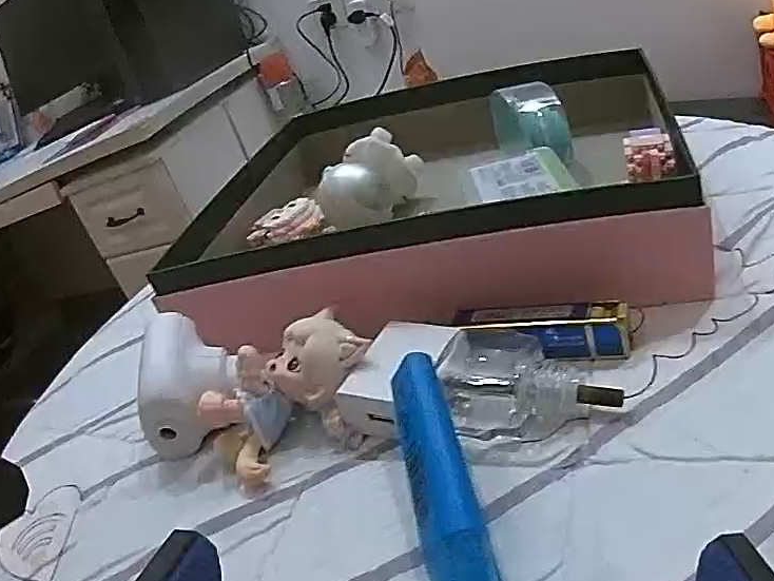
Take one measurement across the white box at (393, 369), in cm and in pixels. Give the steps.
Real size ~ 5.5 cm
Edges: (355, 431), (421, 324)
Size in pixels = sqrt((421 - 355)**2 + (431 - 324)**2) = 126 px
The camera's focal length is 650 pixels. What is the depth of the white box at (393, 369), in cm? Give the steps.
Distance = focal length * real size / size in pixels = 650 * 5.5 / 126 = 28.4 cm
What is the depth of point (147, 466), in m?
0.290
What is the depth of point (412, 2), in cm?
130.8
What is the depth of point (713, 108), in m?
1.238
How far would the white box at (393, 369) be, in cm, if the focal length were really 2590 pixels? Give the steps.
Distance = focal length * real size / size in pixels = 2590 * 5.5 / 126 = 113.1 cm
